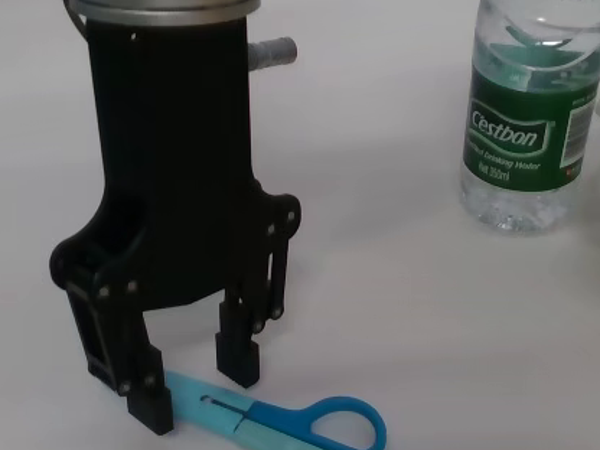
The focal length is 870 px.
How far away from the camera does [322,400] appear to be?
1.158 feet

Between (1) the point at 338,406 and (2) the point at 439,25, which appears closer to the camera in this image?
(1) the point at 338,406

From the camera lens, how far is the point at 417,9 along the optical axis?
0.662 metres

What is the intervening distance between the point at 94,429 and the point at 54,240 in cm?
12.9

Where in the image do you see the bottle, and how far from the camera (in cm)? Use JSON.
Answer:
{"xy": [535, 93], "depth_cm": 38.8}

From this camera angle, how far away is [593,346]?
0.377 meters

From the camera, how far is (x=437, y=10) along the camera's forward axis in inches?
25.95

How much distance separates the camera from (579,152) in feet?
1.368

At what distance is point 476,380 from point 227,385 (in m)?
0.105

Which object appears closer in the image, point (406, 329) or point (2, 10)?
point (406, 329)

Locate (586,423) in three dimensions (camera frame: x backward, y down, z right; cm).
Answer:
(-34.4, 8.0, 11.5)

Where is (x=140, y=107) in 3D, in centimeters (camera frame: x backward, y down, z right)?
(-26.3, -3.5, -4.7)

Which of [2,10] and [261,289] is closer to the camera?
[261,289]

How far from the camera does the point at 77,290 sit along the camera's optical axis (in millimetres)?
279

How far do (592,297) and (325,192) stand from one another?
0.498 feet

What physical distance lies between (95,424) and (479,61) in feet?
0.758

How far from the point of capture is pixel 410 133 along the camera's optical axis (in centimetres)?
52.2

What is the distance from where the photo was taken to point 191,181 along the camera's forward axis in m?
0.279
